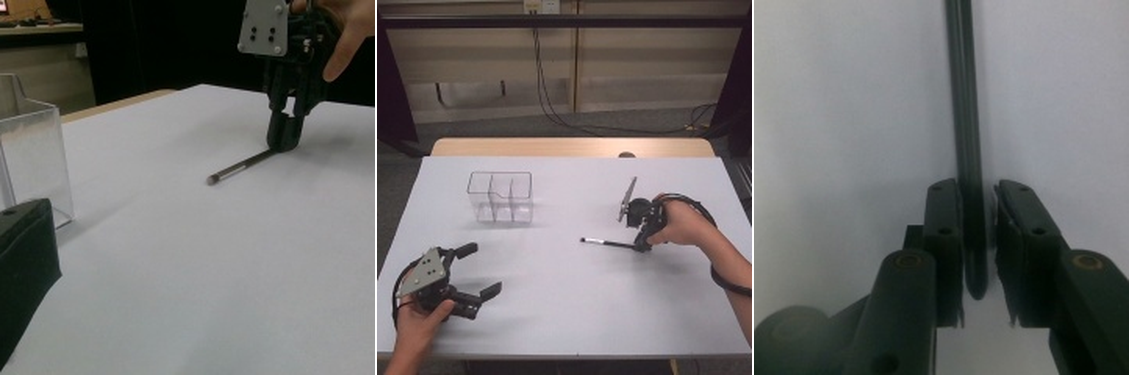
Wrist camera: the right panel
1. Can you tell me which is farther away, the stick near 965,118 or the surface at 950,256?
the stick near 965,118
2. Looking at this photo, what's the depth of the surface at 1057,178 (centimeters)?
10.5 centimeters
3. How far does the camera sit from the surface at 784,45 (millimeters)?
102 millimeters
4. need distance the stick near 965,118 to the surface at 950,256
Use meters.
0.046 meters
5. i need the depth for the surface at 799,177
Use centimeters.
10.9 centimeters
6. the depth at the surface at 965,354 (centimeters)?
11.7 centimeters
